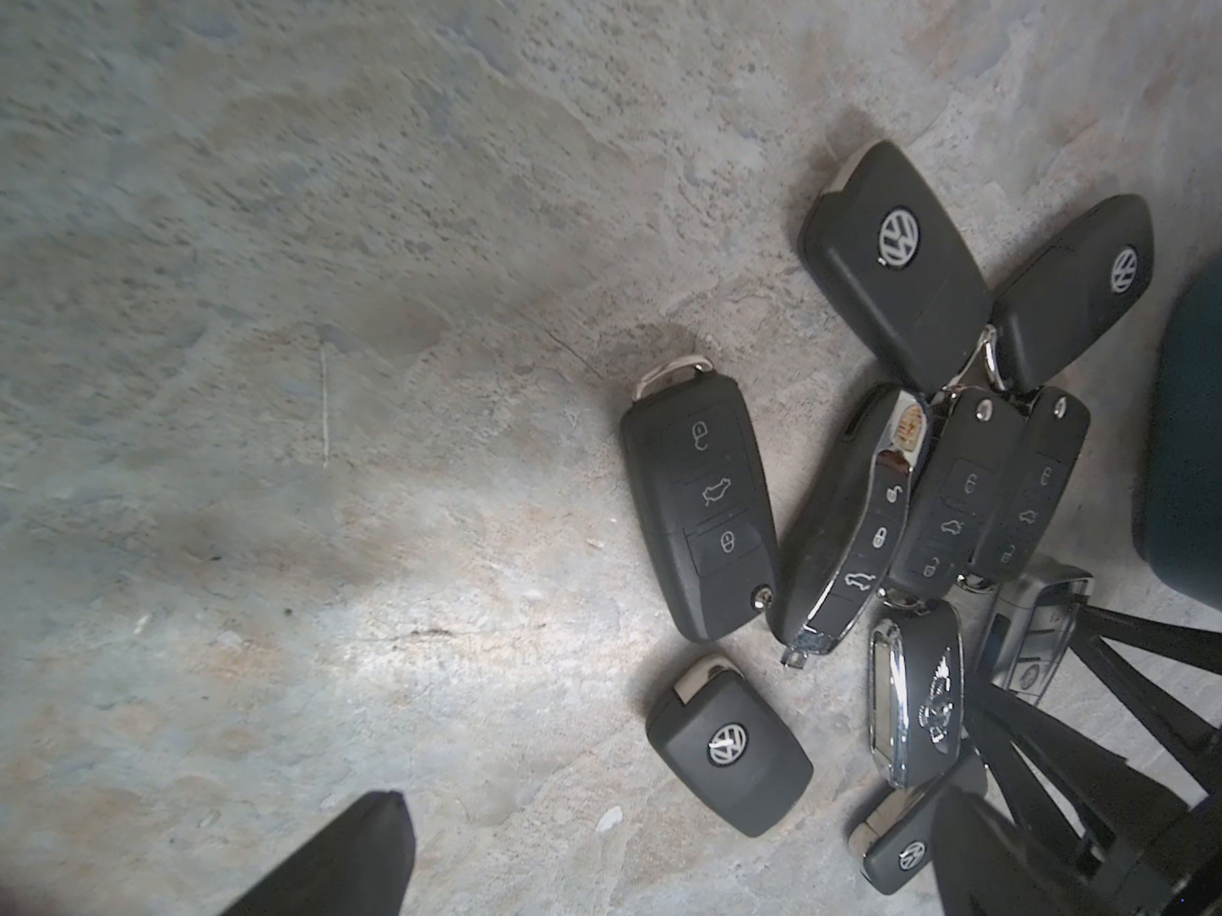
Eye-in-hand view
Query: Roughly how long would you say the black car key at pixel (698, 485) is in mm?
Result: Estimated 67 millimeters.
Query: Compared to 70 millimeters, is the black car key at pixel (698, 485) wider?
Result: no
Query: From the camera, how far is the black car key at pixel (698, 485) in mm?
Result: 136 millimeters.
